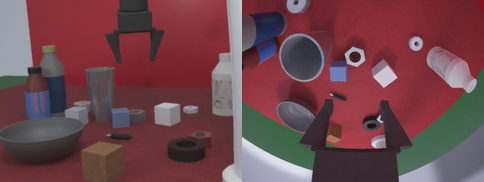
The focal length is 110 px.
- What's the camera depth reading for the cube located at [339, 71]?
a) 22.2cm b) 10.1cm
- a
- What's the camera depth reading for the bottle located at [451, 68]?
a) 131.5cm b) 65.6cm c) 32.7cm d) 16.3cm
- d
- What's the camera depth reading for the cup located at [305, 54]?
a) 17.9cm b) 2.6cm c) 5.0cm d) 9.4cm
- a
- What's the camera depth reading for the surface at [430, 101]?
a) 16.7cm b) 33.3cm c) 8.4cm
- b
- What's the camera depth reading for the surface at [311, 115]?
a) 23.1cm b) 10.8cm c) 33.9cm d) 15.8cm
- c
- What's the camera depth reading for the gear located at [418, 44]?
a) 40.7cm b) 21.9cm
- b
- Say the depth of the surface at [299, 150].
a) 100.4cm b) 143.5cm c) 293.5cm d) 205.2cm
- d
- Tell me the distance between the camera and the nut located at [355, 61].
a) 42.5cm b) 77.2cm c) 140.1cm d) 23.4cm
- d
